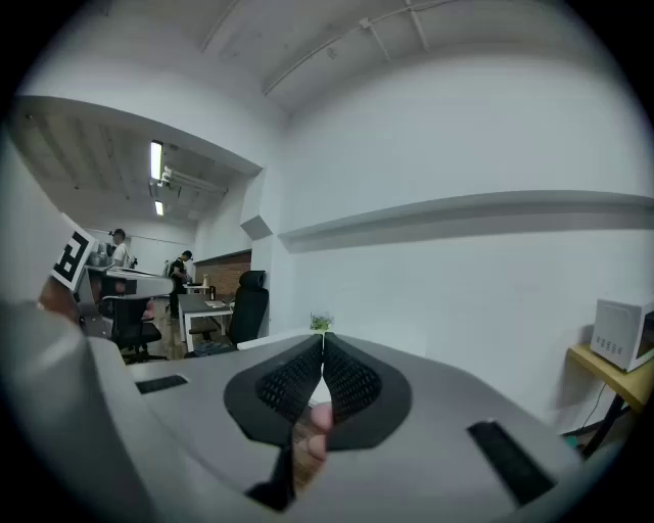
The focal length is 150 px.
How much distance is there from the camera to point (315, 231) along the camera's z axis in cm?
119.7

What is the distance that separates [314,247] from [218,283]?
2.687 meters

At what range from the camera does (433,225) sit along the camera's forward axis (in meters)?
0.746

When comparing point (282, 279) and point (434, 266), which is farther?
point (282, 279)

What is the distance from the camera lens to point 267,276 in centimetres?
128.4

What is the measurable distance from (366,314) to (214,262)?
11.864 ft

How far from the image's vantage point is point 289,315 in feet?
4.351

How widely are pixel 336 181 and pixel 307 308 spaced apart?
98.8cm

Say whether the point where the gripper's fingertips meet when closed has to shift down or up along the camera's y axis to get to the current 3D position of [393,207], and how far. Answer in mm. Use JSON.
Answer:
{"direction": "up", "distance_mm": 316}

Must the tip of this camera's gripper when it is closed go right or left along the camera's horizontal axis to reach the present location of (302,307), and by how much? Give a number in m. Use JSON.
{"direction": "left", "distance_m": 0.201}

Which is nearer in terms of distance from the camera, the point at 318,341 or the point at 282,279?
the point at 318,341

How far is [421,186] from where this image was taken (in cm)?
64.8

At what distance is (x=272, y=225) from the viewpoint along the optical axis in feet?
4.265

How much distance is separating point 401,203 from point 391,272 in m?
0.387

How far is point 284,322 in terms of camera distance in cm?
129.1

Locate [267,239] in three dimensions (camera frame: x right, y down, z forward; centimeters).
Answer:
(-56.2, -17.7, 136.5)

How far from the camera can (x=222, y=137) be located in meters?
0.988

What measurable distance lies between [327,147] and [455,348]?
5.180ft

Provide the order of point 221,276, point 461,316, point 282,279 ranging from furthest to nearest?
point 221,276
point 282,279
point 461,316

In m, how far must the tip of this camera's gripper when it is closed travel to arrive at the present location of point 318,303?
1.089

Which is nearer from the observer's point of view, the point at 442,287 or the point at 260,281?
the point at 442,287

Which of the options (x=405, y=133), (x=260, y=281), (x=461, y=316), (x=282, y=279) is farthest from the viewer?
(x=282, y=279)

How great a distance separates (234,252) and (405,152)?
2.278 meters

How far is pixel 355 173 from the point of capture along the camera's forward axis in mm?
893

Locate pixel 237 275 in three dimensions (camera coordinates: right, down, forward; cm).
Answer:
(-139.9, 25.8, 218.5)

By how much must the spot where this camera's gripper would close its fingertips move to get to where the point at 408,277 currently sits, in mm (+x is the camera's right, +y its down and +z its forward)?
(454, 52, 697)

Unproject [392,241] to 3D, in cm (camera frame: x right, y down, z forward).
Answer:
(38.7, -10.2, 87.9)
